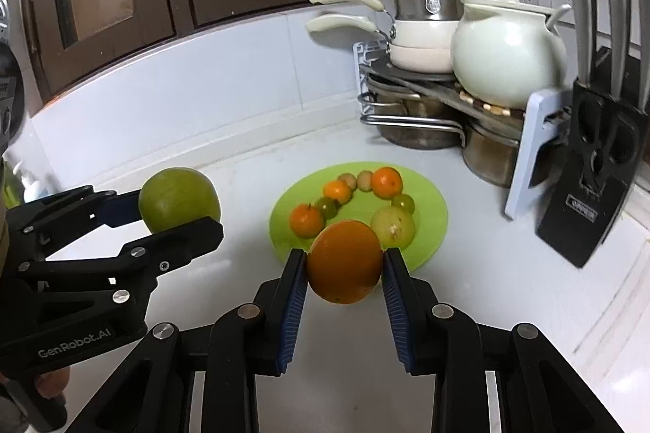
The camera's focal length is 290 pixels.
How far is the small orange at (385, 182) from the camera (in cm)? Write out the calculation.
Physical size ≈ 4.0 cm
Endpoints: (371, 182), (402, 182)
Size in the image = 402 - 371 = 31 px
Distance = focal length * physical size / size in the image = 290 * 4.0 / 31 = 37.4 cm
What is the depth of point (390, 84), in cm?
45.2
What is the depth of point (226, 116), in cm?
52.6
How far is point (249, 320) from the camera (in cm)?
6.9
